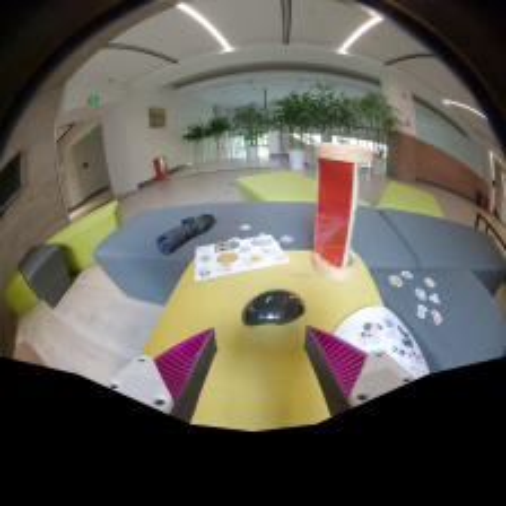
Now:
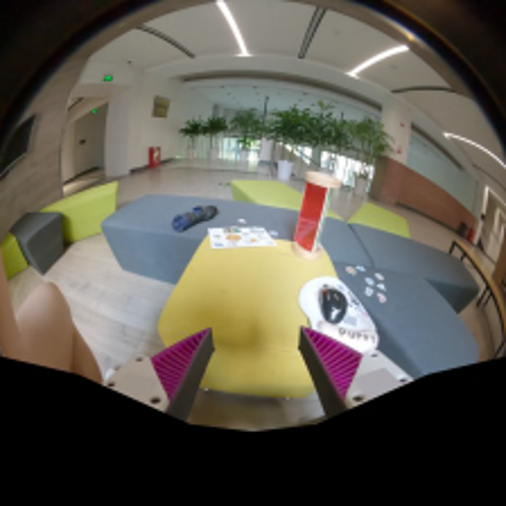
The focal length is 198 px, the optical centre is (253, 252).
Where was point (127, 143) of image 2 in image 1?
[129, 159]
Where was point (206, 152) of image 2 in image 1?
[214, 154]
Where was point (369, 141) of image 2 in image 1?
[376, 116]
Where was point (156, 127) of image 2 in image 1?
[157, 138]
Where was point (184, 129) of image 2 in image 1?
[186, 135]
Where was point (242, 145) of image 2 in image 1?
[250, 142]
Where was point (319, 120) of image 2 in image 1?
[321, 103]
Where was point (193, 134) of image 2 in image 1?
[197, 138]
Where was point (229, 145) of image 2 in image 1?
[237, 144]
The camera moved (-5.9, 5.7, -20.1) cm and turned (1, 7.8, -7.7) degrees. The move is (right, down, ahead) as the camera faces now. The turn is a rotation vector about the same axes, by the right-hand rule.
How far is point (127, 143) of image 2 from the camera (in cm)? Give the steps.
Match in image 1: (129, 159)
Lens distortion: too large to triangulate
Estimated depth ≈ 335.3 cm
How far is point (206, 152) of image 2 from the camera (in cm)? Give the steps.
Match in image 1: (214, 154)
Lens distortion: too large to triangulate
Estimated depth ≈ 580.3 cm
